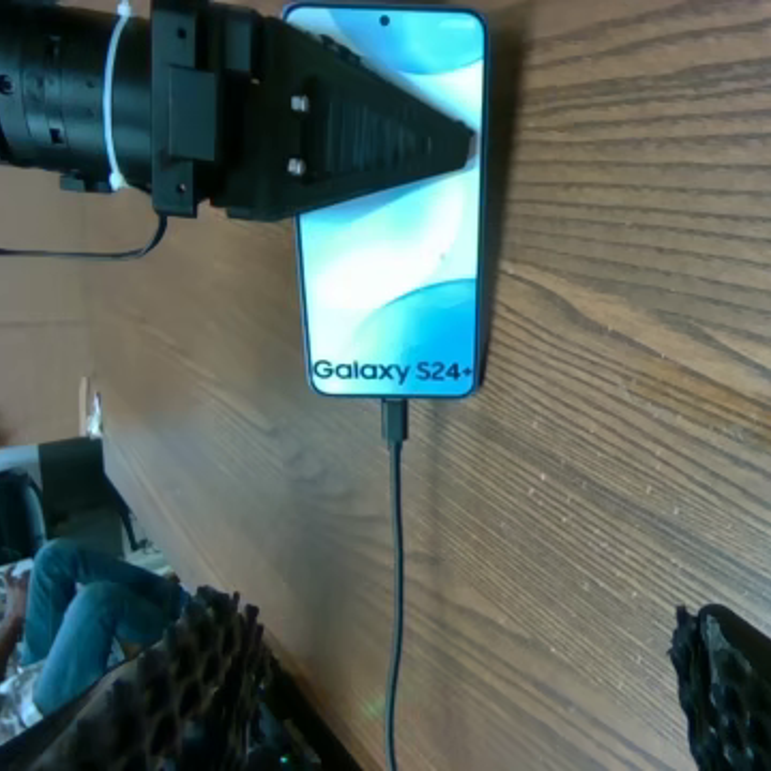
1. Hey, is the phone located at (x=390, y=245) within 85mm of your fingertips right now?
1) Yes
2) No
2) No
